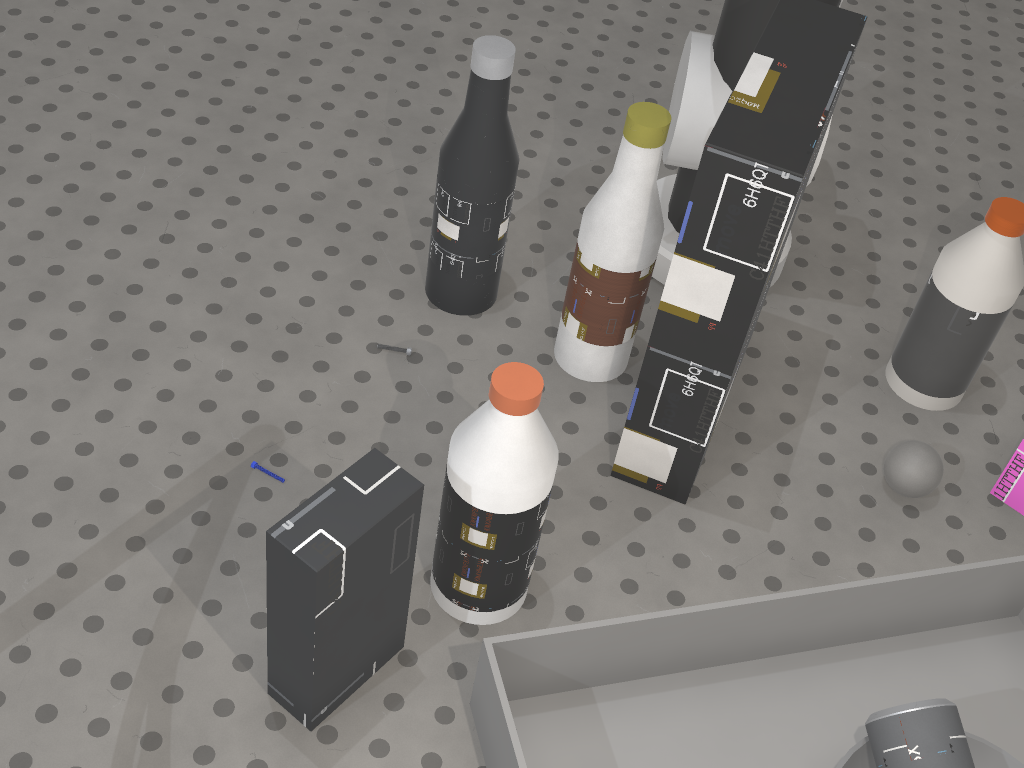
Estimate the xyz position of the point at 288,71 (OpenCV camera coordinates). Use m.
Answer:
(-0.215, -0.301, 1.269)

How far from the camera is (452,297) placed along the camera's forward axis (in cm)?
105.2

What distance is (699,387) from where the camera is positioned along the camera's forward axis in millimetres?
877

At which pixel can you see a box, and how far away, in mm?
(734, 240), 789 mm

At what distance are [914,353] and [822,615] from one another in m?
0.281

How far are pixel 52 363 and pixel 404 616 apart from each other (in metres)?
0.354

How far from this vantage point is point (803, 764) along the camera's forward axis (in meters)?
0.821

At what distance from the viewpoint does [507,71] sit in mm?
922

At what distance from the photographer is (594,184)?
120.8 centimetres

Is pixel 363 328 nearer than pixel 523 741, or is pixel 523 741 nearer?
pixel 523 741

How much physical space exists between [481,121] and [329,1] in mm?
496

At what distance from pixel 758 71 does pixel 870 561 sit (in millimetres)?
362

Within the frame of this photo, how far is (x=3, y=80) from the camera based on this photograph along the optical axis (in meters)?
1.202

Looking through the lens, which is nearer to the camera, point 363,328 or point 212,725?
point 212,725

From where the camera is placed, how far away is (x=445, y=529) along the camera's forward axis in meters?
0.819

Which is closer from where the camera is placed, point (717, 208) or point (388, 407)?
point (717, 208)

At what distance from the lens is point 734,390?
1046 mm

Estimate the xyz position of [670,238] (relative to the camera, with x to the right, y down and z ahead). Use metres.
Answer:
(0.134, -0.123, 1.112)
